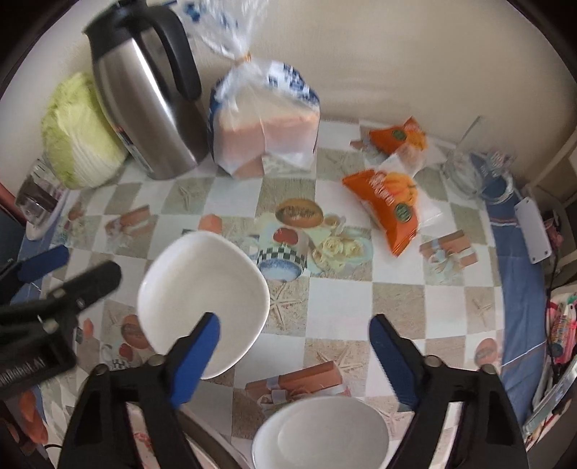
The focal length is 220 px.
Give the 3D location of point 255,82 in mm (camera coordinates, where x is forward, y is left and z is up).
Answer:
(161, 35, 162)

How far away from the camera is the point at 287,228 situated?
0.242 metres

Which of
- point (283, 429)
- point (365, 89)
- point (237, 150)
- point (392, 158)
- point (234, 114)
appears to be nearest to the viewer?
point (283, 429)

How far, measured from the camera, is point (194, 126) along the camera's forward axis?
239 millimetres

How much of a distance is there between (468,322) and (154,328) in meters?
0.340

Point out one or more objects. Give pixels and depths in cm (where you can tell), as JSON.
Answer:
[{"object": "glass mug", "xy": [465, 170]}, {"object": "bagged bread loaf", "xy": [263, 126], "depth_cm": 17.9}, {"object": "small round white bowl", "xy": [325, 433], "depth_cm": 15.4}]

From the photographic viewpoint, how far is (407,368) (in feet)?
0.213

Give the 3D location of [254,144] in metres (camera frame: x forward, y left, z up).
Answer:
(0.194, 0.037, 0.107)

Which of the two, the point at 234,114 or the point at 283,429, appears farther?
the point at 234,114

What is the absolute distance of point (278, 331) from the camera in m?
0.207

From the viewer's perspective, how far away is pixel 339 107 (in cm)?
29.8

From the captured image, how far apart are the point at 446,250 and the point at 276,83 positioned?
0.271 meters

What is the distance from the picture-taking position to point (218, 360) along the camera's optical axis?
5.74 inches

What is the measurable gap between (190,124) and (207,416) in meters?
0.347

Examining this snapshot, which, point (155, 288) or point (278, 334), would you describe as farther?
point (278, 334)

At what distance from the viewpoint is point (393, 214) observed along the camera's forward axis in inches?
8.28

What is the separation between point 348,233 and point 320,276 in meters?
0.059

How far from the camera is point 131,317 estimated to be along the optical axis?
0.209 metres
